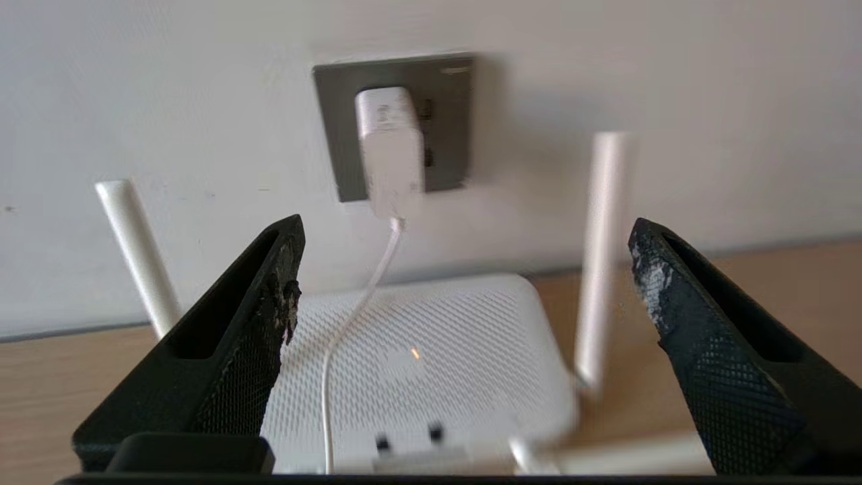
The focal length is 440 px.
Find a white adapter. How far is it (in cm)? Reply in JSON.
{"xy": [390, 133], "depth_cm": 19.4}
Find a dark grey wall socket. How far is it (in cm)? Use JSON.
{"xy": [435, 76], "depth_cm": 23.9}
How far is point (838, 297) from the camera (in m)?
0.327
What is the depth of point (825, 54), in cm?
27.9
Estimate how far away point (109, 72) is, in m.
0.223
